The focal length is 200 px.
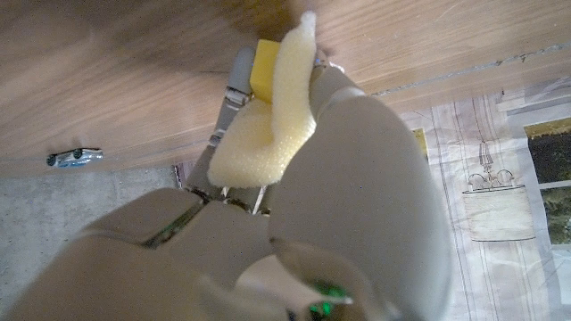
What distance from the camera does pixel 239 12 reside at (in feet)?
0.328

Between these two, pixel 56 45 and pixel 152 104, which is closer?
pixel 56 45

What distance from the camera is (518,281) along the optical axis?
0.443 m

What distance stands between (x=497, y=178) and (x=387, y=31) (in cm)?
52.4

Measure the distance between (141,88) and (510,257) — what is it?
2.368 feet

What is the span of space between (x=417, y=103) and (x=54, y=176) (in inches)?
34.10

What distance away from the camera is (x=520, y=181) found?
1.437ft

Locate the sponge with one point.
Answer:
(268, 125)

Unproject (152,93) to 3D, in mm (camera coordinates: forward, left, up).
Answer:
(165, 115, 57)

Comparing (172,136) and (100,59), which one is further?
(172,136)

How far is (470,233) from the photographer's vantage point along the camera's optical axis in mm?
470

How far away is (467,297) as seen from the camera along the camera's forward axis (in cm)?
47.6

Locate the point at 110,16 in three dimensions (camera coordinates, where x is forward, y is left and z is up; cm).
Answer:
(8.9, 8.1, 6.3)

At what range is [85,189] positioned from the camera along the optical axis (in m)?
0.546

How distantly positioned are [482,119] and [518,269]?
320mm

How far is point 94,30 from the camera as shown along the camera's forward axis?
9.5 centimetres

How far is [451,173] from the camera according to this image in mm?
480

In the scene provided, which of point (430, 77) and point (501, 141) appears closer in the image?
point (430, 77)
